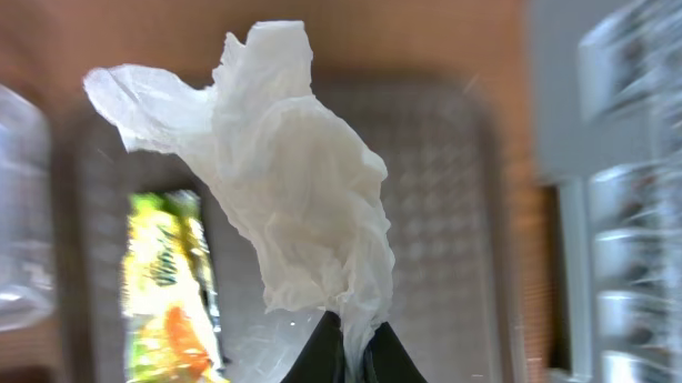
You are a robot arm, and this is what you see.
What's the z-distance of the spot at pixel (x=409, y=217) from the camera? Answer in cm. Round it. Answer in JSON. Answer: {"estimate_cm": 27}
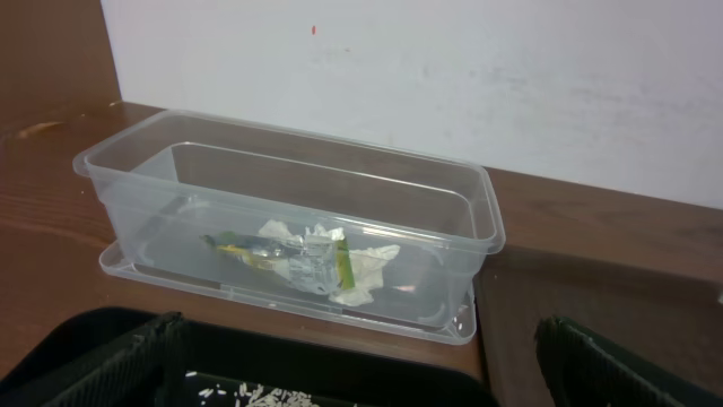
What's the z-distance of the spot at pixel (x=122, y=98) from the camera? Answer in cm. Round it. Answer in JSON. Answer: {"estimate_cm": 66}
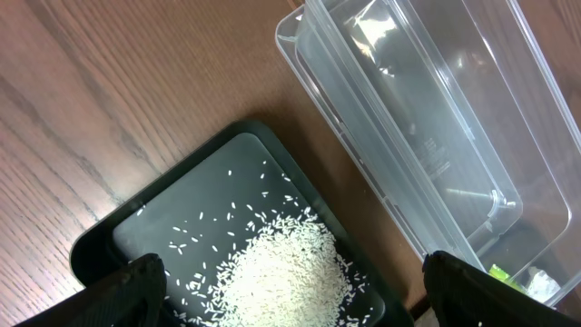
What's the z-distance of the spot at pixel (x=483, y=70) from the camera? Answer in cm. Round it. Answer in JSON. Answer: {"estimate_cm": 33}
